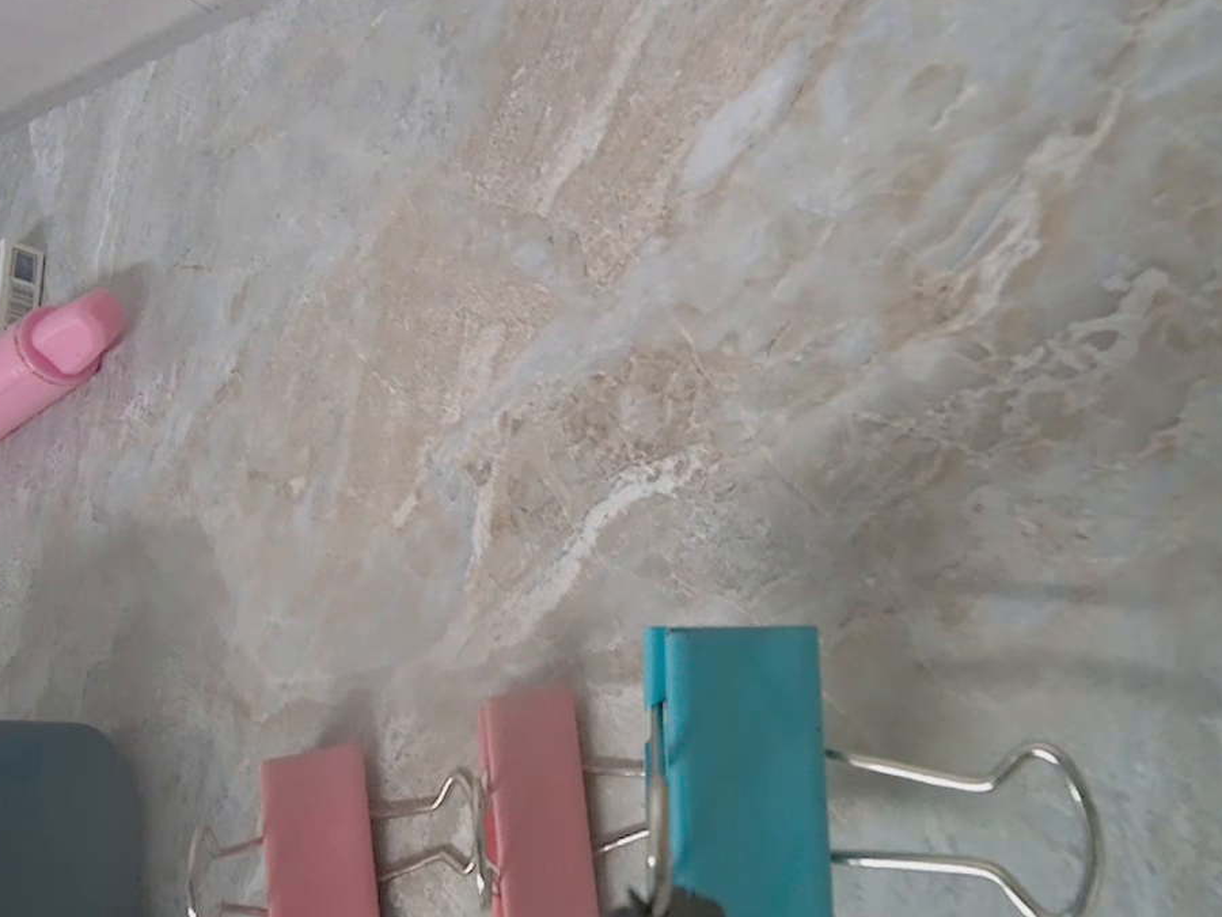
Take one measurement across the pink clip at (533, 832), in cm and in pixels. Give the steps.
Real size ≈ 2.0 cm
Edge pixels: (488, 836), (588, 828)
Size in pixels = √((588 − 488)² + (836 − 828)²) = 100 px
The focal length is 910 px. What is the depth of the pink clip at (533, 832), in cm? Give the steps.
Depth = focal length × real size / size in pixels = 910 × 2.0 / 100 = 18.2 cm
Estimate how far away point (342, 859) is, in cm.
22.5
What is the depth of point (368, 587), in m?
0.25
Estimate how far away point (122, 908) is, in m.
0.29
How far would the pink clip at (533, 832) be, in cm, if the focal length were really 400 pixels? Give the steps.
Depth = focal length × real size / size in pixels = 400 × 2.0 / 100 = 8.0 cm
